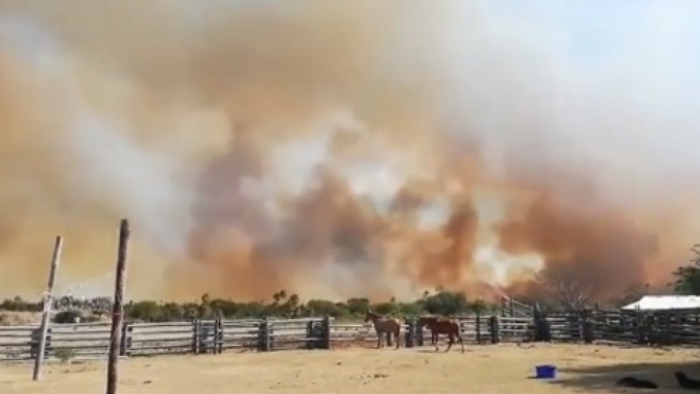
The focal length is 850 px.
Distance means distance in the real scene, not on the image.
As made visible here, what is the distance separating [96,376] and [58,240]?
2.09m

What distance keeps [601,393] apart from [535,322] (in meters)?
13.0

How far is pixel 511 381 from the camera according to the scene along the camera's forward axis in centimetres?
1112

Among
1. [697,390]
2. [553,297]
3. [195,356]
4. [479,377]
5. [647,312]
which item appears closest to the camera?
[697,390]

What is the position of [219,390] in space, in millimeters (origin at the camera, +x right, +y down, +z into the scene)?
(-1561, 2313, 10178)

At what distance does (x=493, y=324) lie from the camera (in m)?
21.6

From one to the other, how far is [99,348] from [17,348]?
1626mm

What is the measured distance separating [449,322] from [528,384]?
7.58 metres

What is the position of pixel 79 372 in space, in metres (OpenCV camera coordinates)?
(-4.01, 2.60, 12.62)

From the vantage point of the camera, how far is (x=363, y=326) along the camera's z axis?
20.0m

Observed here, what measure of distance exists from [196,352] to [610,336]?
10545mm

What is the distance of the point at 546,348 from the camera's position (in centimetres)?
1873

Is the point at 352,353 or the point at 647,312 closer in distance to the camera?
the point at 352,353

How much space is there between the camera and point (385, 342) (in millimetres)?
20254

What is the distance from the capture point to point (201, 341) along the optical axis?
57.3 feet

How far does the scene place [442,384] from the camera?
10.9 m

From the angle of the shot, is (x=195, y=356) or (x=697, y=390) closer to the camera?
(x=697, y=390)

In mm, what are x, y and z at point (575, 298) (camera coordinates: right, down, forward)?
(7719, 3487, 29350)

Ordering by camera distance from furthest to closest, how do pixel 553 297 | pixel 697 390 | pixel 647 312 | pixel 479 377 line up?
pixel 553 297
pixel 647 312
pixel 479 377
pixel 697 390

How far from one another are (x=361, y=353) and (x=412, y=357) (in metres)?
1.48

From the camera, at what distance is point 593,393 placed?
31.4 ft

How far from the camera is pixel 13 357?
14.2 meters

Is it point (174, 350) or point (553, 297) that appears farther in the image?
point (553, 297)
